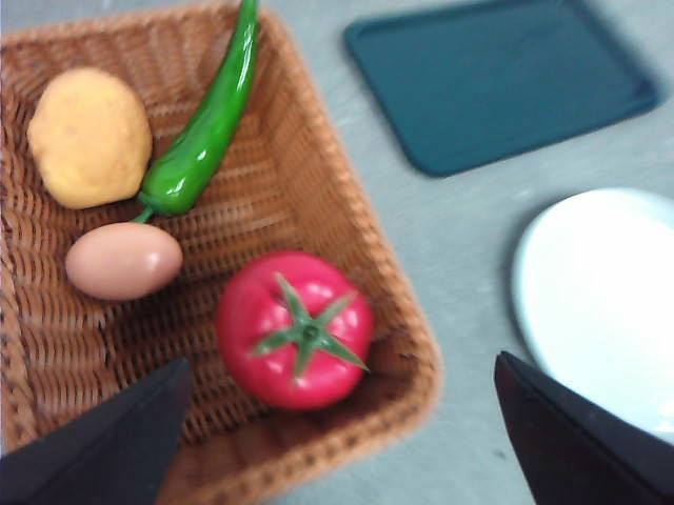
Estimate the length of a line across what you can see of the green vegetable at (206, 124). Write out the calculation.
Actual size ≈ 13.1 cm
Edge pixels: (158, 213), (256, 36)
Size in pixels = √((256 - 158)² + (213 - 36)²) = 202 px
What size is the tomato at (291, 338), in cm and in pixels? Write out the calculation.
Actual size ≈ 7.5 cm
Edge pixels: (279, 406), (307, 254)
Size in pixels = √((307 - 279)² + (406 - 254)²) = 155 px
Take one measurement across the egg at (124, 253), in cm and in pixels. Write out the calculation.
Actual size ≈ 4.3 cm
Edge pixels: (124, 222), (124, 300)
Size in pixels = 300 - 222 = 78 px
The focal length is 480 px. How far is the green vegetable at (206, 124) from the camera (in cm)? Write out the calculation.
Depth = focal length · actual size / size in pixels = 480 · 13.1 / 202 = 31.1 cm
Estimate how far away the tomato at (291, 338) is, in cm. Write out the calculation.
Depth = focal length · actual size / size in pixels = 480 · 7.5 / 155 = 23.2 cm
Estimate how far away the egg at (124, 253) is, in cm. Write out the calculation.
Depth = focal length · actual size / size in pixels = 480 · 4.3 / 78 = 26.5 cm
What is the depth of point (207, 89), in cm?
32.0
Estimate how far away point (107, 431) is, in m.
0.09
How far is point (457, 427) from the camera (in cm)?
29.4
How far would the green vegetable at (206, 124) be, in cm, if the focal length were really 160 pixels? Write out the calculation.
Depth = focal length · actual size / size in pixels = 160 · 13.1 / 202 = 10.4 cm
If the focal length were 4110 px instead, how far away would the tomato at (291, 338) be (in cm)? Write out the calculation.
Depth = focal length · actual size / size in pixels = 4110 · 7.5 / 155 = 198.9 cm
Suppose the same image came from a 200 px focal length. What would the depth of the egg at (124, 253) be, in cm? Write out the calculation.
Depth = focal length · actual size / size in pixels = 200 · 4.3 / 78 = 11.0 cm
